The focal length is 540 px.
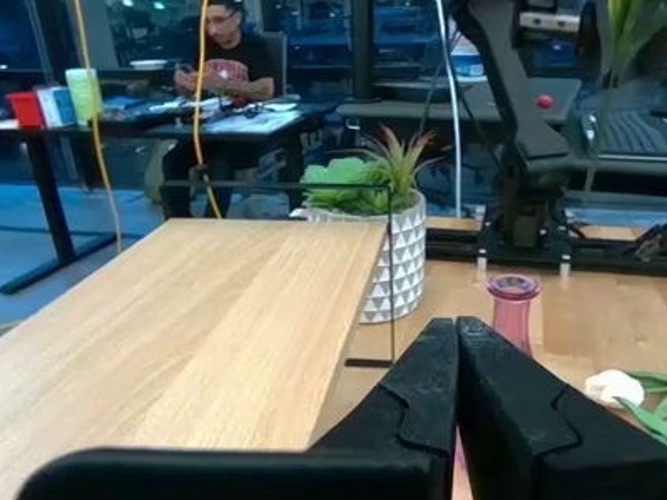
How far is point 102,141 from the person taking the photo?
7.769ft

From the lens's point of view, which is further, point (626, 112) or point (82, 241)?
point (82, 241)

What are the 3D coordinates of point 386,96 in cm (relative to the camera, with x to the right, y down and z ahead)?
(12.1, -34.1, 119.4)

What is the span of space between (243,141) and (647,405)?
182.6 centimetres

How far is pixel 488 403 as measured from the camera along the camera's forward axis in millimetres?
73

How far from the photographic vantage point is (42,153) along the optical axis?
2994 millimetres

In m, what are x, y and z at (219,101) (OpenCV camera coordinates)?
(-0.529, -0.705, 2.628)

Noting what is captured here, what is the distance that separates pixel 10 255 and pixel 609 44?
361.2 centimetres

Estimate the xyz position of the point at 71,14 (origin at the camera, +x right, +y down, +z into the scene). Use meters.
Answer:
(-1.703, -1.544, 3.709)

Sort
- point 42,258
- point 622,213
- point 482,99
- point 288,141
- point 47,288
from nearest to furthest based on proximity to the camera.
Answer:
1. point 622,213
2. point 482,99
3. point 288,141
4. point 47,288
5. point 42,258

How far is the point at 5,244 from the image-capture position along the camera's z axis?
3.487 metres

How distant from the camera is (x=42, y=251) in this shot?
10.961 ft

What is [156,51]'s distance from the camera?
11.923 ft

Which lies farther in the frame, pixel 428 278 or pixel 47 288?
pixel 47 288

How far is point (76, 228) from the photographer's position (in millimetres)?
3470

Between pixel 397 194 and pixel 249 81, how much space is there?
99.37 inches

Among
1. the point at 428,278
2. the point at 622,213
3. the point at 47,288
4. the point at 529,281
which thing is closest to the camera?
the point at 529,281

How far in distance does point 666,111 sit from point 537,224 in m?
0.923

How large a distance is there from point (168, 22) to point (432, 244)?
337.0 centimetres

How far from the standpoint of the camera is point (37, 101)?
2.359m

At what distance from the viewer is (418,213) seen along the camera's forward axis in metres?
0.584

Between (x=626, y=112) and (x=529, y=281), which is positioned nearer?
(x=529, y=281)

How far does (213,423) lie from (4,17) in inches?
176.56
